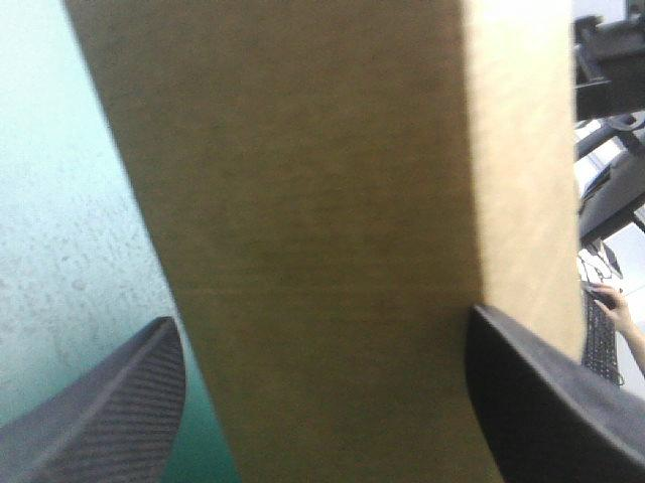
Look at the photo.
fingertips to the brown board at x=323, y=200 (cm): 0 left, 3 up, 1 forward
